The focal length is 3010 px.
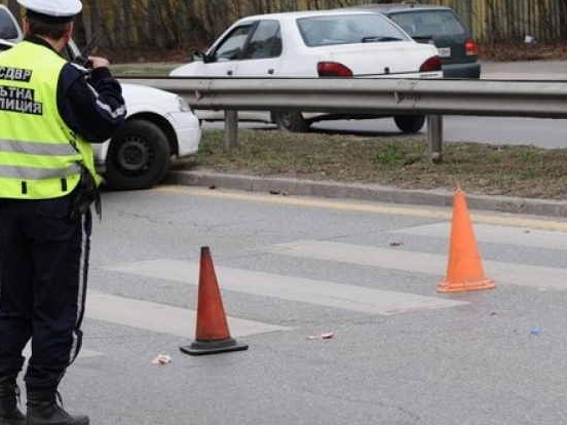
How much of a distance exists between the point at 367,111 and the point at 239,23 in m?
9.69

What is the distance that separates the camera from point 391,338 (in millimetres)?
15603

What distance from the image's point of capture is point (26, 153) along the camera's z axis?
12.2 m

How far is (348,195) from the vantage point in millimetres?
26553

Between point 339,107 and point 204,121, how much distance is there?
11.8 meters

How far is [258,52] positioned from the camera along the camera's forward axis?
39324 millimetres

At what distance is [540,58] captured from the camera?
6309 centimetres

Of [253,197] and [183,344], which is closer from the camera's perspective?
[183,344]

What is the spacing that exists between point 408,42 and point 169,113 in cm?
874

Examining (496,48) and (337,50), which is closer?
(337,50)

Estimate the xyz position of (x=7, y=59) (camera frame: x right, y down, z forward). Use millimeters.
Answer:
(-1128, -628, 12293)

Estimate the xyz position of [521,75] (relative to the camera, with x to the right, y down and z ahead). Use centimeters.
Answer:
(436, -251, 5514)

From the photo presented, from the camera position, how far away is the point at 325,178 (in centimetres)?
2779

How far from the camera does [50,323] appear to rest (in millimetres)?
12217

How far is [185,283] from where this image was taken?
763 inches

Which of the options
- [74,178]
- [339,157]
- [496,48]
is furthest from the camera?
[496,48]

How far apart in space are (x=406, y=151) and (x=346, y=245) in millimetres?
8589

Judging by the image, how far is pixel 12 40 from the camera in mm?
48454

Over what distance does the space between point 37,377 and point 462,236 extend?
605cm

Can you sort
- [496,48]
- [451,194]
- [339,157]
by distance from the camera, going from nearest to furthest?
[451,194]
[339,157]
[496,48]

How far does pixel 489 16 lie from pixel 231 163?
1550 inches

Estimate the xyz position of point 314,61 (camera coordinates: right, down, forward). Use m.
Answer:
(0.39, -1.88, 37.36)

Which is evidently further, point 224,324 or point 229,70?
point 229,70
